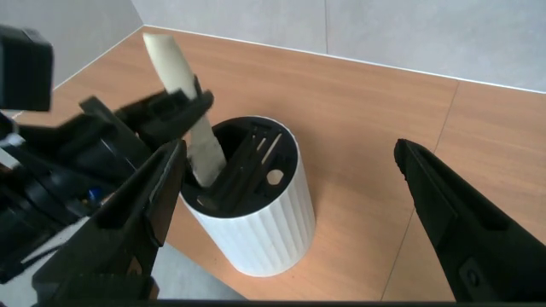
- depth diff the pale tiled wall located at (x=384, y=25) - the white ribbed holder located at (x=256, y=223) (centimetres): 30
- est. distance the pale tiled wall located at (x=384, y=25) to the white ribbed holder located at (x=256, y=223) (centimetres): 53
- the cream-handled utensil located at (x=176, y=63) camera depth (centimetres): 26
- the wooden counter located at (x=367, y=94) z-depth (centimetres): 66
- point (x=404, y=229) range from camera (centimetres): 44
- measured depth of point (x=393, y=190) (centimetres): 49
- point (x=41, y=147) vs point (x=365, y=97) farther: point (x=365, y=97)
- point (x=132, y=147) distance from lens (centimetres): 23
